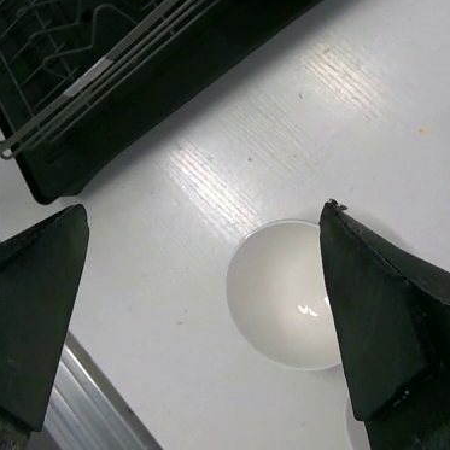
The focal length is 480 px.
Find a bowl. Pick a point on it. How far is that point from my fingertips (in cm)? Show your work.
Where the fingertips would meet: pixel (200, 217), depth ≈ 14.9 cm
Bowl: pixel (276, 292), depth ≈ 43.7 cm
Forward = object depth - fingertip depth = 43.7 - 14.9 = 28.8 cm
Right of the fingertips ≈ 5.9 cm
Down from the fingertips ≈ 10.5 cm
Straight-line distance = √(forward² + right² + down²) = √(28.8² + 5.9² + 10.5²) = 31.2 cm
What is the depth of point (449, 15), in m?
0.389
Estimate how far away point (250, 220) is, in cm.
45.0
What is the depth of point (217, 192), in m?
0.462
